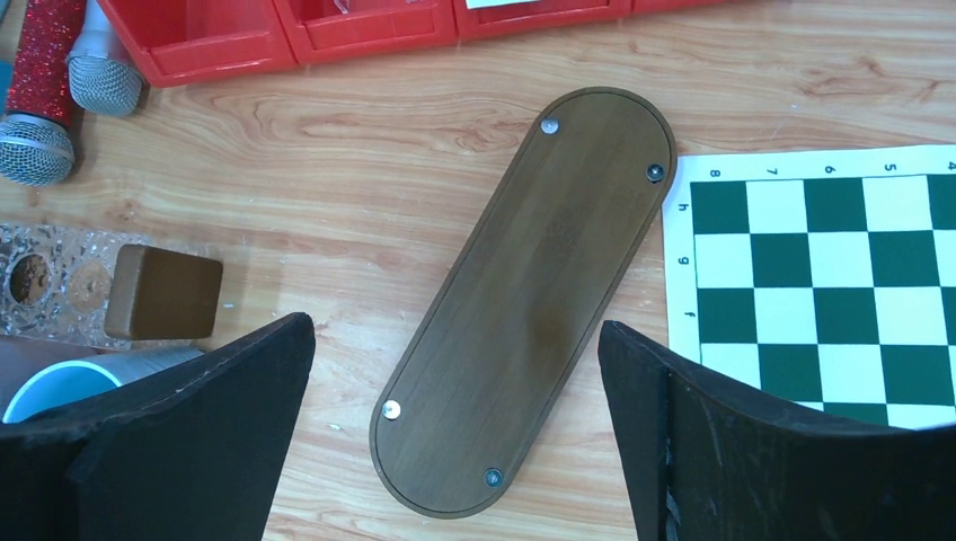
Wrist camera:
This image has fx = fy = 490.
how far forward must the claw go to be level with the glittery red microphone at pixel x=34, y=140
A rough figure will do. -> ~22 cm
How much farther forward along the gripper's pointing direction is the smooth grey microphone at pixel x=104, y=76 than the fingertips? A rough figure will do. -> ~26 cm
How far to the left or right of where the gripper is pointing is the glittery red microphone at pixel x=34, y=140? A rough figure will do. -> left 33 cm
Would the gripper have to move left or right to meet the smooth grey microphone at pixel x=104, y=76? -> left
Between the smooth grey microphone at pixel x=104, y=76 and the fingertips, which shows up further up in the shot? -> the smooth grey microphone at pixel x=104, y=76
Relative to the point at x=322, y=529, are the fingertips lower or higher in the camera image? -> higher
